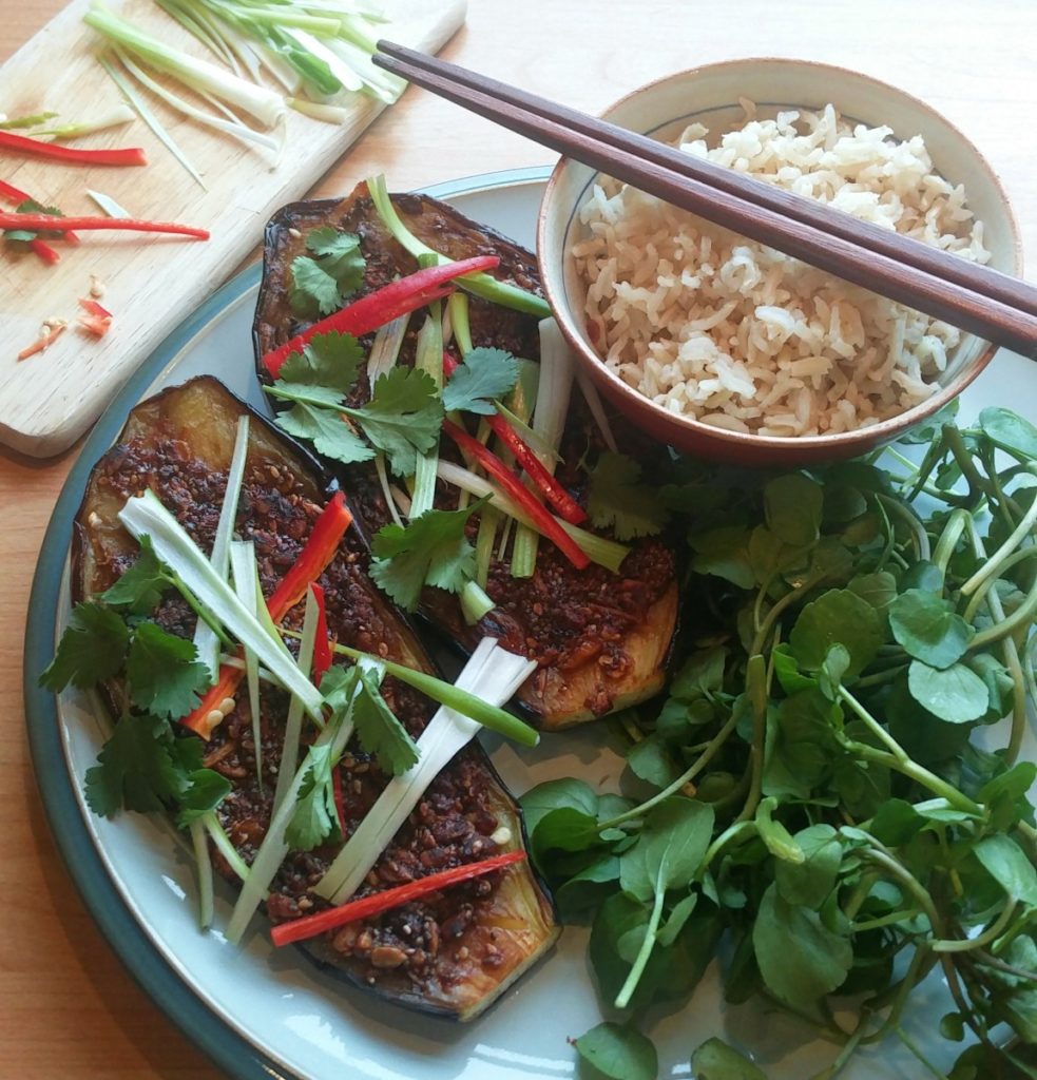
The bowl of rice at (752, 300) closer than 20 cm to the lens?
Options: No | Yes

No

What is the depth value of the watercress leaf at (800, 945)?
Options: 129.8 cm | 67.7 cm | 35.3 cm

35.3 cm

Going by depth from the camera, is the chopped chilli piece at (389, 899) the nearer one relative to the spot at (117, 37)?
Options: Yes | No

Yes

